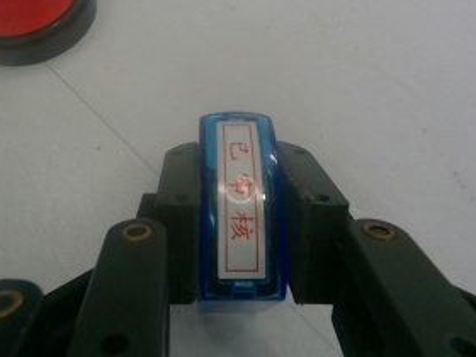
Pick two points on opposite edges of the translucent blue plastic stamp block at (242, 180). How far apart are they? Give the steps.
True size ≈ 4.6 cm
Endpoints: (242, 113), (242, 300)
Apparent size = 300 - 113 = 187 px
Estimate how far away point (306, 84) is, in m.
0.167
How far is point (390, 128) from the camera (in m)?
0.158
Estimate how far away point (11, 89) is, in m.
0.164
